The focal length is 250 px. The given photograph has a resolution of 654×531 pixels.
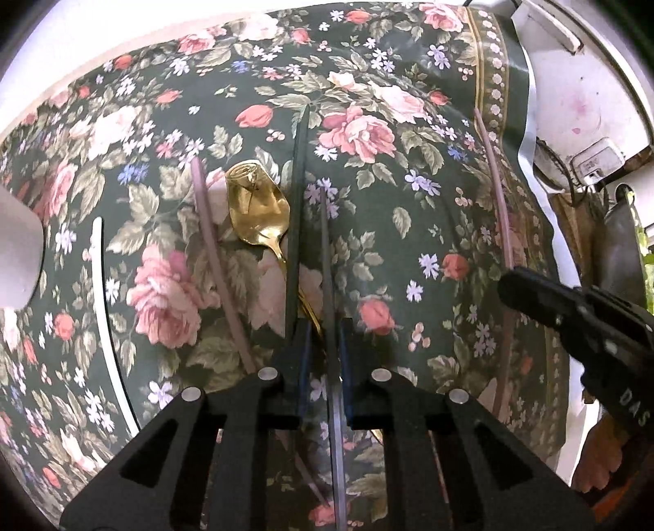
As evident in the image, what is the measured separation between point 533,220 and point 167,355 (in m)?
0.324

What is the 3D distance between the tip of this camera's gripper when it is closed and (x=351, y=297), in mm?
21

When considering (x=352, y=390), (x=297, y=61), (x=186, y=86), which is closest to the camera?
(x=352, y=390)

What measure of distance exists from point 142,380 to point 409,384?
0.135m

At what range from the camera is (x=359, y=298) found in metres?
0.131

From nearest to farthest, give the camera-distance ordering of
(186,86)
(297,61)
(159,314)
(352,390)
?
(352,390) < (159,314) < (186,86) < (297,61)

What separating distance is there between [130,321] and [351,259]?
0.434 feet

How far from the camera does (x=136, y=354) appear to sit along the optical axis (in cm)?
10.3

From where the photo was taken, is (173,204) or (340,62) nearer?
(173,204)

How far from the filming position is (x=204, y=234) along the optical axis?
12.9cm

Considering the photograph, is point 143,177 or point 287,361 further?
point 143,177

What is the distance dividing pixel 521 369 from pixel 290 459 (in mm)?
191

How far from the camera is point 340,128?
0.545ft

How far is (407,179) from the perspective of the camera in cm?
15.9

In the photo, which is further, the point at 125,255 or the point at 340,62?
the point at 340,62

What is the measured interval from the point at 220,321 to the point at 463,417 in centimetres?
11.6

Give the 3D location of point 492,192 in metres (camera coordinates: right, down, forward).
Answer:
(0.148, -0.064, 0.184)

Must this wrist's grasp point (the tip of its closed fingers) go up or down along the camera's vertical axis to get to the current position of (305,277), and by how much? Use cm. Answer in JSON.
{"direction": "up", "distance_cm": 2.7}

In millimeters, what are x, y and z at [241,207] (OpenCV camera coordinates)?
(-47, -30, 128)

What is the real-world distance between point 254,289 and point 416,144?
0.162 metres

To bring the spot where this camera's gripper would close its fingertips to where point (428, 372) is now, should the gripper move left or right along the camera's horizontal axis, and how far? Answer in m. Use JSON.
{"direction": "right", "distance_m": 0.059}

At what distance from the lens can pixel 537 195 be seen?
21.3 centimetres

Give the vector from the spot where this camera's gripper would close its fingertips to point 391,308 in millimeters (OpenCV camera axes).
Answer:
(35, -10, 1)

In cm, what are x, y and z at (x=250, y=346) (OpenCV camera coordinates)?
(-4.0, 4.3, 12.0)

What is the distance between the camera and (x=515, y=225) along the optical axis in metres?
0.183

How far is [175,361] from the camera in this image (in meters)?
0.109

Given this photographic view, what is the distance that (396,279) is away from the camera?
136 mm
